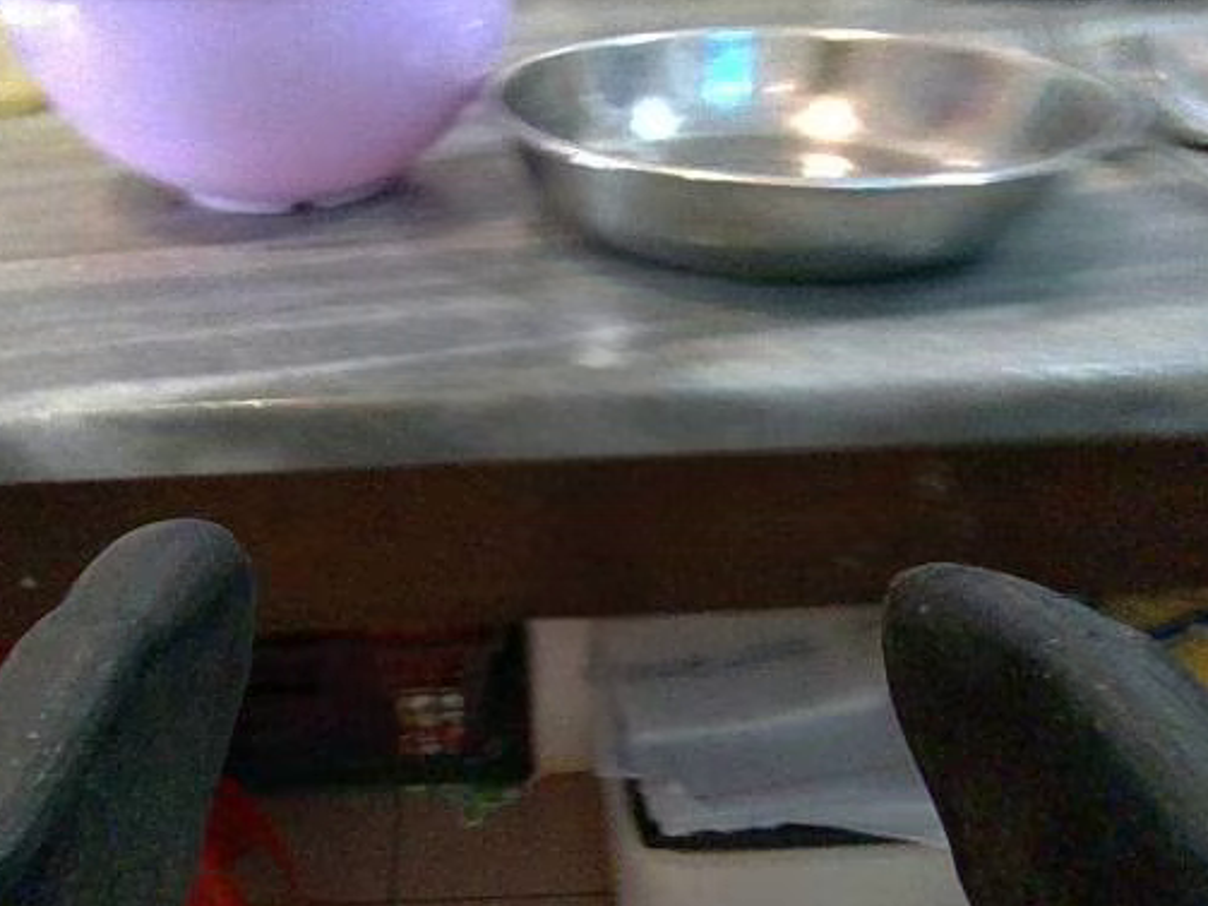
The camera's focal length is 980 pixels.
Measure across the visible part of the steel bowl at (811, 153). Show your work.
Real span ~ 12.9 cm
Endpoints: (524, 153), (1098, 153)
Span in the image = 1098 - 524 = 574 px
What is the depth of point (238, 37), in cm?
20.5
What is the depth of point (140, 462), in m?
0.187
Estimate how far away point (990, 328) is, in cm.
19.7
